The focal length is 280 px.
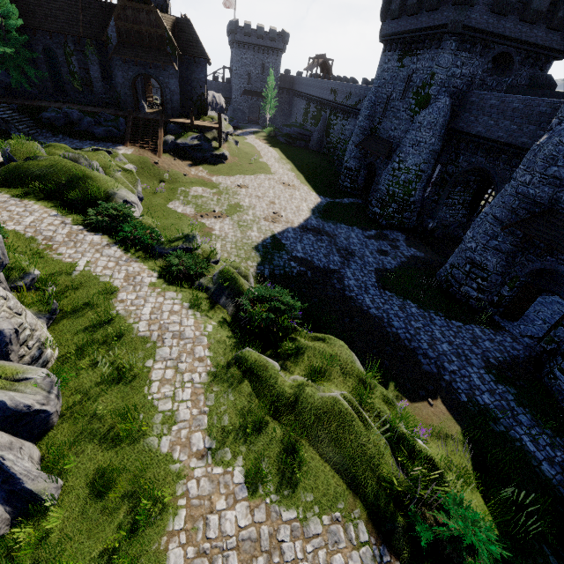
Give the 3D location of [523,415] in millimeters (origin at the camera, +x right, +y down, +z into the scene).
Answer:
(10066, 5555, 11734)

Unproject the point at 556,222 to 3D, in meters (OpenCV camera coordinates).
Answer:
(13.13, -2.84, 13.48)

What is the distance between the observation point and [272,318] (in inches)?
416

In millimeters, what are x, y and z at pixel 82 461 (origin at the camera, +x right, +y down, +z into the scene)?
(-4393, 3947, 6207)

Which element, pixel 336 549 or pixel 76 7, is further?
pixel 76 7

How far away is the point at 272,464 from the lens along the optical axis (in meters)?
6.74

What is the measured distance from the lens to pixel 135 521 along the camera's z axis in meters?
5.52

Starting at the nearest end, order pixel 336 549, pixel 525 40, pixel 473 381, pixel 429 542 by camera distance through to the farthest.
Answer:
pixel 336 549
pixel 429 542
pixel 473 381
pixel 525 40

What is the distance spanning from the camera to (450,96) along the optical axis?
2195 centimetres

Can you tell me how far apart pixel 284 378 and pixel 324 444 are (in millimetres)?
2019

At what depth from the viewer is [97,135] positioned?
27.3 meters

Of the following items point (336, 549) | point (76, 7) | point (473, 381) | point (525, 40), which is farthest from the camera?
point (76, 7)

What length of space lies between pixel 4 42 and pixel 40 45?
3.42 meters

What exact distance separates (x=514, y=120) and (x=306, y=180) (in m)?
19.8

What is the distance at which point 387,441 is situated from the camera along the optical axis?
745 centimetres

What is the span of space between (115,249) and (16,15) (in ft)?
102

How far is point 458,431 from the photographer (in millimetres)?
10750

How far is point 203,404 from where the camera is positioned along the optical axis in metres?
7.70

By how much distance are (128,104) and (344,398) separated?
36.8 metres

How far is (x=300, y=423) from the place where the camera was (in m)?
7.52

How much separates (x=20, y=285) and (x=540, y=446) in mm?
19283

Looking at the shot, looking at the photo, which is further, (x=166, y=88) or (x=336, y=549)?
(x=166, y=88)

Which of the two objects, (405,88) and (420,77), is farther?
(405,88)
